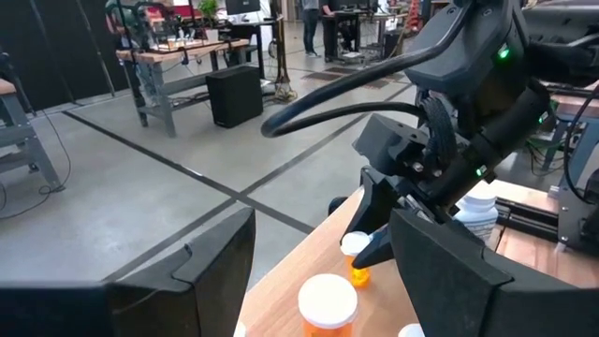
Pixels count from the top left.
(1) To extend this photo's scene beyond the orange medicine bottle seen at [357, 239], continuing away from the gripper, should I add canvas on the right or left edge?
Solution: Right
(2) Reading the image from its top edge downward, does the white cap seen at [328, 296] come before the orange medicine bottle seen at [357, 239]?
Solution: No
